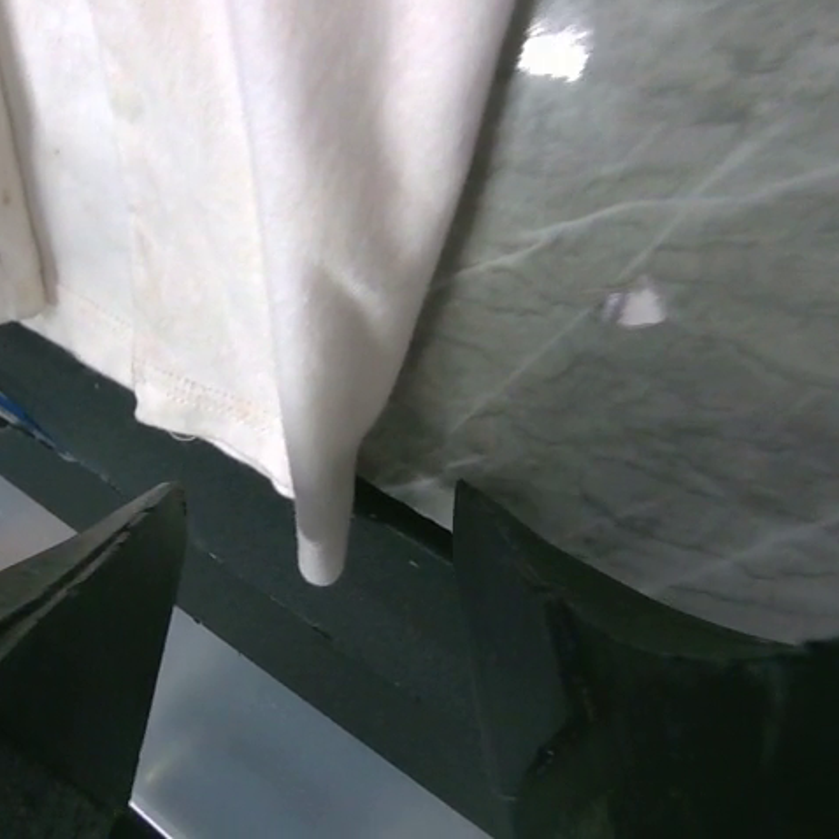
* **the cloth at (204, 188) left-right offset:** Left by 25 mm
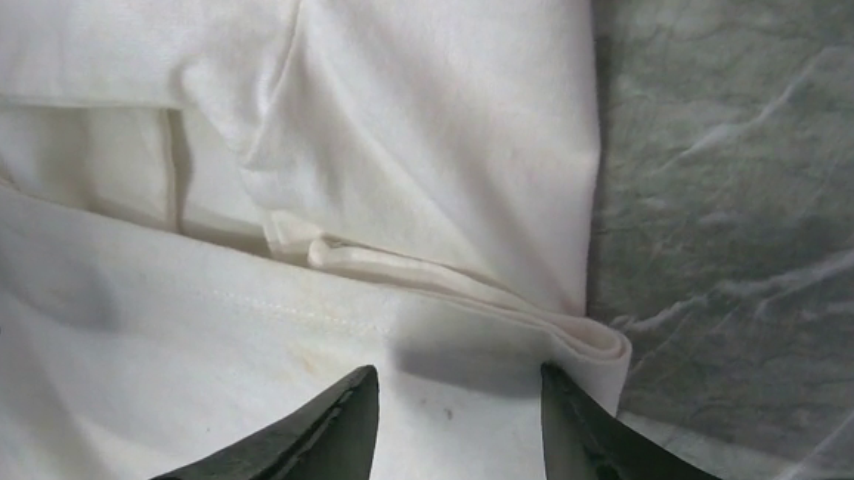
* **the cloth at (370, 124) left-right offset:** Left by 17 mm
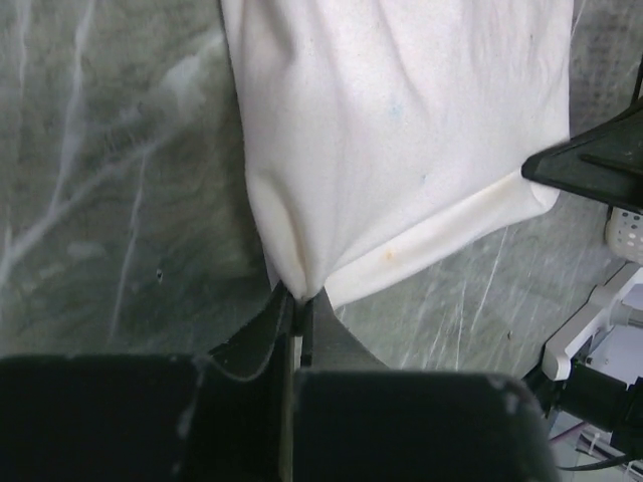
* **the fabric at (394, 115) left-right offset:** Right by 34 mm
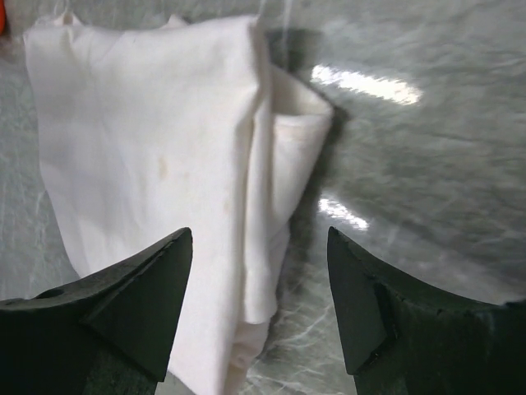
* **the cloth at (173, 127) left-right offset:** Left by 55 mm
